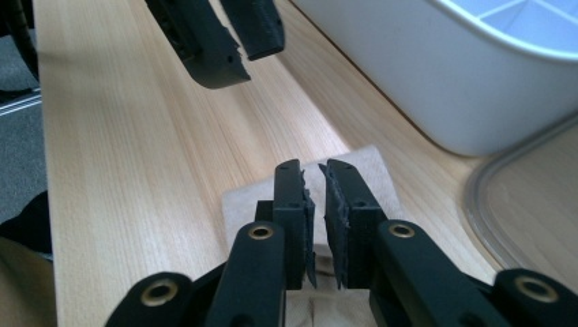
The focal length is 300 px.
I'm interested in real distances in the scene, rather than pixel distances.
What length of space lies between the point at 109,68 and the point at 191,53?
0.166 m

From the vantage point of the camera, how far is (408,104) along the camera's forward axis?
184 mm

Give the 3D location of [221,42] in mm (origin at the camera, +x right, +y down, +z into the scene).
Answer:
(-25, -45, 110)

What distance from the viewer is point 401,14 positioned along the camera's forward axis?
153 mm

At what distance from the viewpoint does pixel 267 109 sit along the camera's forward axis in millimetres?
207

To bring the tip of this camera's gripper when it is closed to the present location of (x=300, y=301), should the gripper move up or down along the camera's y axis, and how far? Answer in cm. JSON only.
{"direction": "down", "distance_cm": 5.8}

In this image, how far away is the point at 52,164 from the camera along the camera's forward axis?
191 mm

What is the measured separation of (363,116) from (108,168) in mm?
169

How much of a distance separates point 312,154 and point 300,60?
3.46 inches

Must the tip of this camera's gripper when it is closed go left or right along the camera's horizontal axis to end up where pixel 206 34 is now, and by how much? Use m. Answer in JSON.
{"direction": "left", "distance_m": 0.038}

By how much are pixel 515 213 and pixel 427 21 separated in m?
0.113

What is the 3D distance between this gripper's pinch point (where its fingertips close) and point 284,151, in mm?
78

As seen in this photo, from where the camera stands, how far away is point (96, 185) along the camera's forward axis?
18.0 cm

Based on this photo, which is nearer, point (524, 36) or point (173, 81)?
point (524, 36)

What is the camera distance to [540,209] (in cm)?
16.1

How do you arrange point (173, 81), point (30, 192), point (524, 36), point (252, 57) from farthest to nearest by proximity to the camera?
point (30, 192) > point (173, 81) > point (524, 36) > point (252, 57)

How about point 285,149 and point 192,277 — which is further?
point 285,149

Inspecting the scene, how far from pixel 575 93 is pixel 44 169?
1302mm

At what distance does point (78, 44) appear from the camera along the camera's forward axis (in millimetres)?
254

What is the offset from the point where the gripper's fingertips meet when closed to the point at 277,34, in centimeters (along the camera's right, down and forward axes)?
(-1.4, -6.5, 2.1)

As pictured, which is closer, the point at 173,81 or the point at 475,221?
the point at 475,221

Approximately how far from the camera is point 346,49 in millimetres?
219

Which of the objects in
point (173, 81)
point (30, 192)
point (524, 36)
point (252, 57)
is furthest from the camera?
point (30, 192)

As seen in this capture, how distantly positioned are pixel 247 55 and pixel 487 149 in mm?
143

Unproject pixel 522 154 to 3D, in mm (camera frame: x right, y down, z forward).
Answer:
(141, -5, 177)

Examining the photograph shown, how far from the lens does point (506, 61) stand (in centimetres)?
11.9

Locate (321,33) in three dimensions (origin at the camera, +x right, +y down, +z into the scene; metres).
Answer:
(0.027, -0.109, 0.247)
